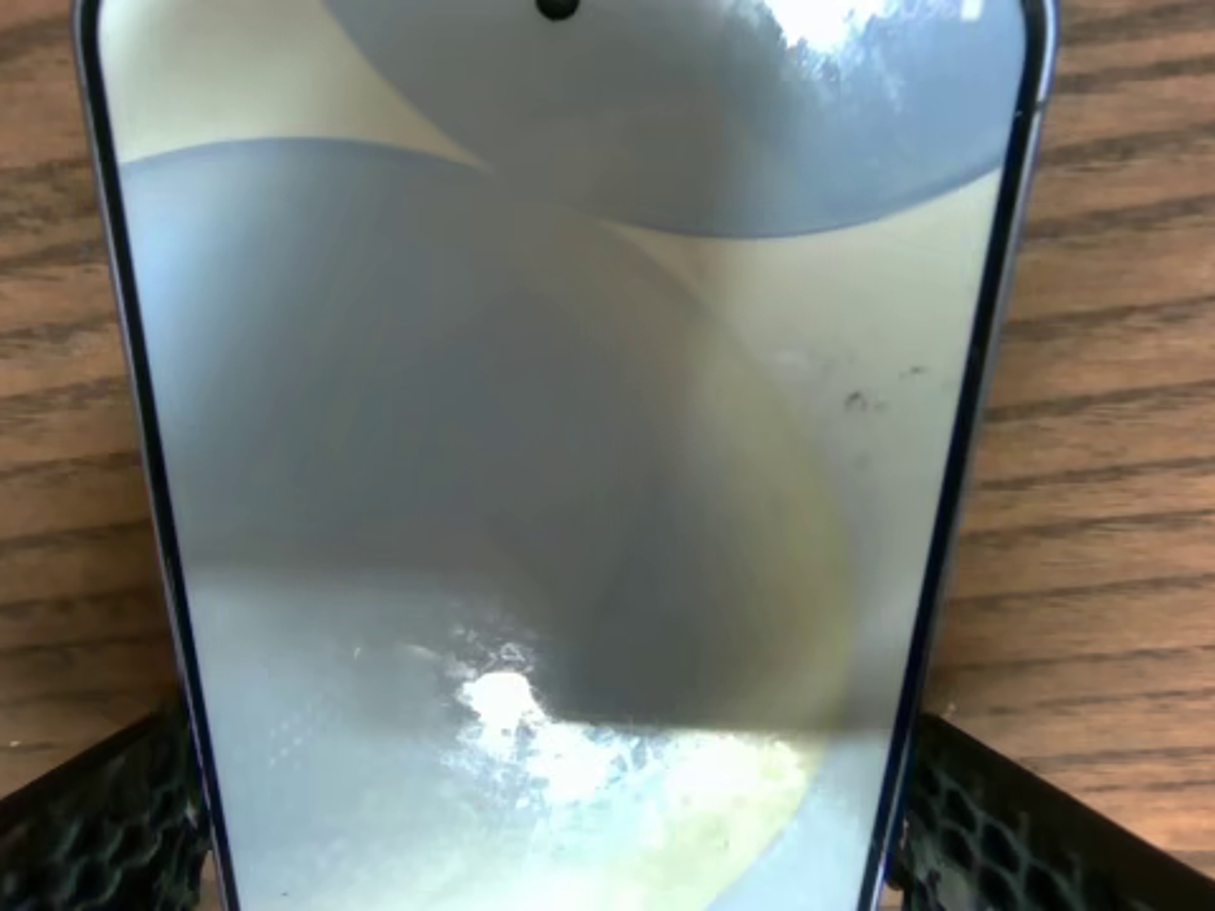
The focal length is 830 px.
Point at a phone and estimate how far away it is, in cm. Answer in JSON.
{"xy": [563, 251], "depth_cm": 7.1}
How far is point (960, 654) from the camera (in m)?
0.092
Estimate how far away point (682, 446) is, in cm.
7.7
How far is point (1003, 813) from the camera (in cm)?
7.4
